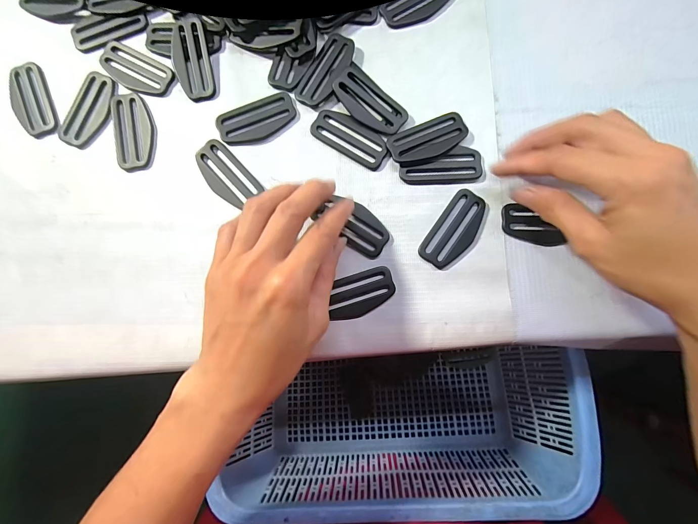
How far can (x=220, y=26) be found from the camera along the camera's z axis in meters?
0.253

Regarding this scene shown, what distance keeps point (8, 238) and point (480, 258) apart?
35.3 cm

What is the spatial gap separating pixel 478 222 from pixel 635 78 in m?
0.158

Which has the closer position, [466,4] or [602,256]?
[602,256]

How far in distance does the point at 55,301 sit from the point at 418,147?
286mm

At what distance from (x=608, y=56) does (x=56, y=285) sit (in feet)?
1.441

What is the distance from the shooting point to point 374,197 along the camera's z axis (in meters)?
0.242

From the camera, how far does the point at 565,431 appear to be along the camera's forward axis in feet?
1.008

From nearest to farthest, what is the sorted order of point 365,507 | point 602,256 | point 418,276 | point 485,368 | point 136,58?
point 602,256, point 418,276, point 136,58, point 365,507, point 485,368

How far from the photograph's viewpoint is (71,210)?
0.811ft

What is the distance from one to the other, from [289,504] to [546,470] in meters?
0.245

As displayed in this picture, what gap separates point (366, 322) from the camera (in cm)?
23.2

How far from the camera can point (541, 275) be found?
0.231m

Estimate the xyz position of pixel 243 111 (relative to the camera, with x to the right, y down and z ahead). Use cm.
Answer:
(-8.0, -11.5, 24.9)

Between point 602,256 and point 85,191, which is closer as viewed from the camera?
point 602,256

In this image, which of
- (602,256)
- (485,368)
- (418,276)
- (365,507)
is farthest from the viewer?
(485,368)

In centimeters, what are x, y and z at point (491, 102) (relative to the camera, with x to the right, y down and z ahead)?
(10.7, -12.0, 24.6)

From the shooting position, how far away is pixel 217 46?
256 mm

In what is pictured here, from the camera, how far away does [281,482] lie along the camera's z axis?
0.331 metres

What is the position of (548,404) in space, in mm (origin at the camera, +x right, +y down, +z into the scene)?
(198, 142, 326)

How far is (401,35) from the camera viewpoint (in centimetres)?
25.4

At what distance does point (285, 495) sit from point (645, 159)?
1.225 feet

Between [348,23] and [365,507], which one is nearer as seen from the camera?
[348,23]
